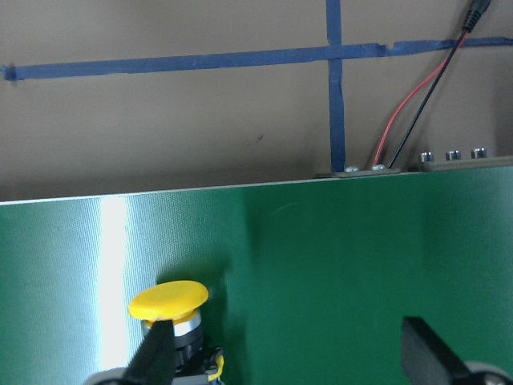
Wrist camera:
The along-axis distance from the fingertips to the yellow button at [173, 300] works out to 1.2in.
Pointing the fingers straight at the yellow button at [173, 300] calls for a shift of 2.2in left and 0.0in up.
